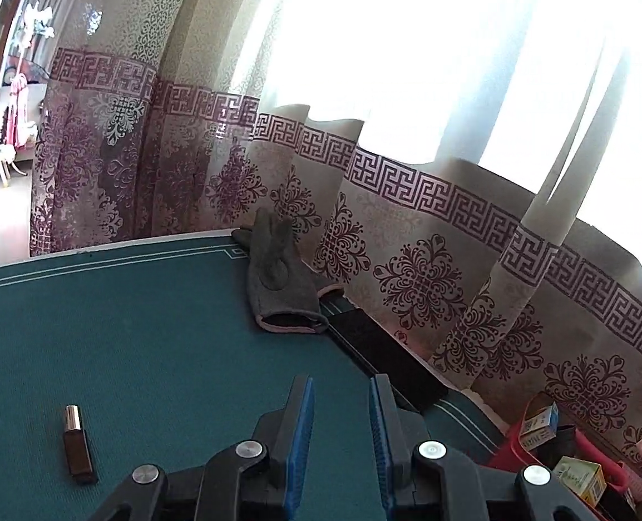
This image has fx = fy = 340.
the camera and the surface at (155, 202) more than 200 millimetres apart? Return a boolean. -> true
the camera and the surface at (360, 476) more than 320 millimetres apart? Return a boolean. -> false
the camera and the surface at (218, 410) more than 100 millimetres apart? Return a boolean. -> true
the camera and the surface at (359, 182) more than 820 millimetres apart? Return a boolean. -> false
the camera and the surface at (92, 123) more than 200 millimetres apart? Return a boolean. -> true
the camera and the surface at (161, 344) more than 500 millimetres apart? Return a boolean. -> false
